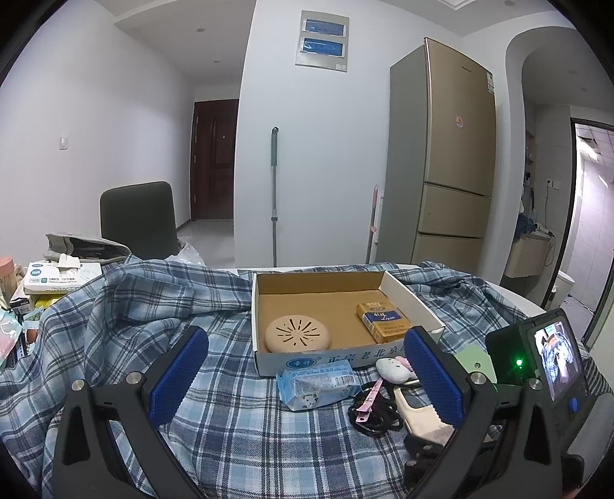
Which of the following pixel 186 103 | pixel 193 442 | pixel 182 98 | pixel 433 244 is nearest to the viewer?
pixel 193 442

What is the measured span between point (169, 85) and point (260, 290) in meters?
3.390

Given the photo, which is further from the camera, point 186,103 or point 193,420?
point 186,103

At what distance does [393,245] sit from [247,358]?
124.7cm

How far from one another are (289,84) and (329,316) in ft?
4.571

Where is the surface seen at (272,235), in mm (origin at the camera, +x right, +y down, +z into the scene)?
(-213, -145, 1463)

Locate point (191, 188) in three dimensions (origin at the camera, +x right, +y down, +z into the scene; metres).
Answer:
(-2.017, -1.242, 3.656)

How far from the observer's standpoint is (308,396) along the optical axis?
0.194 m

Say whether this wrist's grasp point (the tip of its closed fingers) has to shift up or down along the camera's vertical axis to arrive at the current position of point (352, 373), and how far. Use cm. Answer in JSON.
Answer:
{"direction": "down", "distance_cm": 7.9}

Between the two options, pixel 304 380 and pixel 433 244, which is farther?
pixel 433 244

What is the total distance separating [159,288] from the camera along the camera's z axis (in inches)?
10.80

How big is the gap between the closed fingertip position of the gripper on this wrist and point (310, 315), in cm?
22.2

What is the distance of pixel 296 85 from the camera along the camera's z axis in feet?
3.758

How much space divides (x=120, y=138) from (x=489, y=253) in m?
3.212

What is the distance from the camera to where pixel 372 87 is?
118.3 cm

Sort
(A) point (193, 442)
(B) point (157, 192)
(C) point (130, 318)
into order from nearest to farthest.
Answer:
(A) point (193, 442) → (C) point (130, 318) → (B) point (157, 192)

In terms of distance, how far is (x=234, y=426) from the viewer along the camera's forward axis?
168 millimetres

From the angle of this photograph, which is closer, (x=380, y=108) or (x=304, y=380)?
(x=304, y=380)

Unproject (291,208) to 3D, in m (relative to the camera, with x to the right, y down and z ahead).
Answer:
(-0.094, -0.311, 1.421)

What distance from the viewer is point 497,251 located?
4.135 ft

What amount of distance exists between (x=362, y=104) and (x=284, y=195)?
78.1 cm

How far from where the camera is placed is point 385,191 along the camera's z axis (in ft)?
4.700

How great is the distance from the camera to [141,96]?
157.3 cm

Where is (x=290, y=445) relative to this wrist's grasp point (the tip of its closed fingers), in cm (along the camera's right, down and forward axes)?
(-1.4, 12.6, 2.7)

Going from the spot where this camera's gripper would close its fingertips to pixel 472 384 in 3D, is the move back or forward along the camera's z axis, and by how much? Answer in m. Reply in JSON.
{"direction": "back", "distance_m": 0.074}

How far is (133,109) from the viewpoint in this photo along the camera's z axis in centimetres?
152.2

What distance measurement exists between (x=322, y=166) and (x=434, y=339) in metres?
1.280
